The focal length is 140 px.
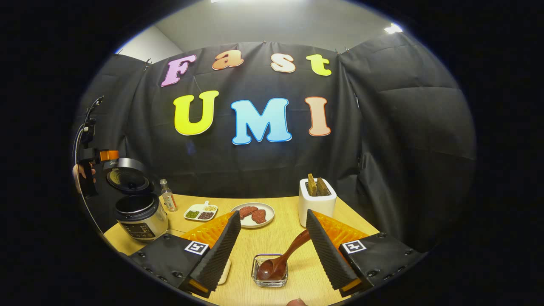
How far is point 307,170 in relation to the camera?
90.5 centimetres

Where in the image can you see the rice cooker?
(142, 216)

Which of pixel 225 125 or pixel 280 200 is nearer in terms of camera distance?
pixel 280 200

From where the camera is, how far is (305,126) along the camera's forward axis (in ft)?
2.856

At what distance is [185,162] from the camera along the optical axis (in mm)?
770

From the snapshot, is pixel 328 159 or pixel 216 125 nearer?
pixel 216 125

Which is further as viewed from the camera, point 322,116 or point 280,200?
point 322,116

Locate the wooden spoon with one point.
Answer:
(278, 263)

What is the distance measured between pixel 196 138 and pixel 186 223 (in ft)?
1.906

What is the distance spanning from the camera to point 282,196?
35.28 inches

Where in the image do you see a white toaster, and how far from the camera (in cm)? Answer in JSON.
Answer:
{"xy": [316, 204], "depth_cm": 40.5}

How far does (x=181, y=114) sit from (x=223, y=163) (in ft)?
1.615

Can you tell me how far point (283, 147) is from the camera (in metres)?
0.861

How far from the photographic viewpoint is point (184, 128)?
0.739m

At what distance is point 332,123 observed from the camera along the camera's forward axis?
897 mm

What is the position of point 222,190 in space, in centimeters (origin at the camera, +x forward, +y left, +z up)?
(83.4, 34.4, -26.2)

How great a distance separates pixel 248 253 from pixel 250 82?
3.393 ft

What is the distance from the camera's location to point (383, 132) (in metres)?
0.633

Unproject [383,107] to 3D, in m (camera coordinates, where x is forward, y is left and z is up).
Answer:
(0.591, -0.689, 0.339)

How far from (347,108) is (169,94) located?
135.8cm

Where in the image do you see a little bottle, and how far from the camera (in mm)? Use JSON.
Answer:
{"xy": [168, 199], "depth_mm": 505}

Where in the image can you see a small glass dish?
(256, 277)
